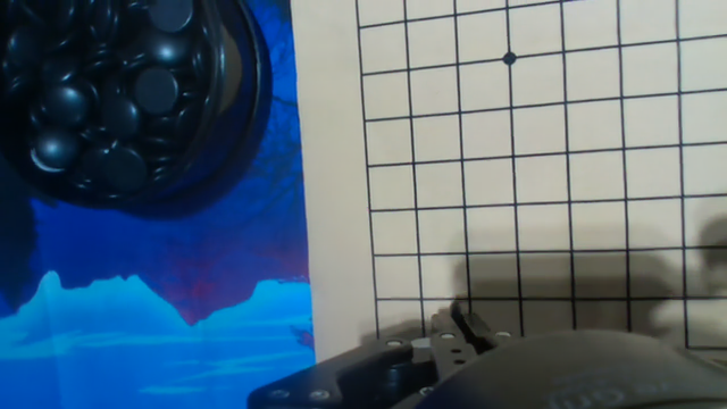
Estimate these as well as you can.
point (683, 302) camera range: 23 centimeters
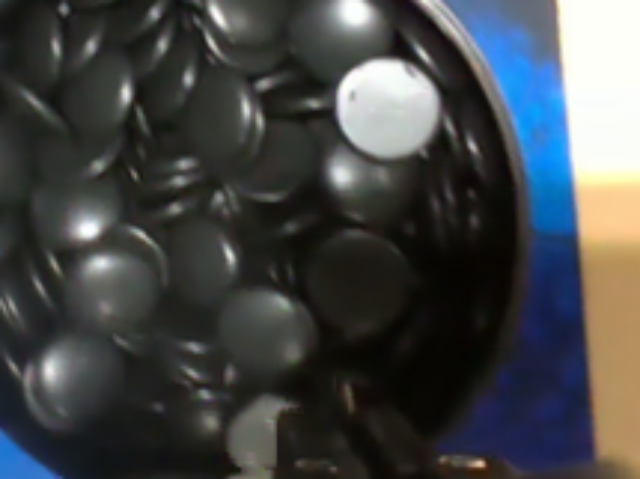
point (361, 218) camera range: 28 centimeters
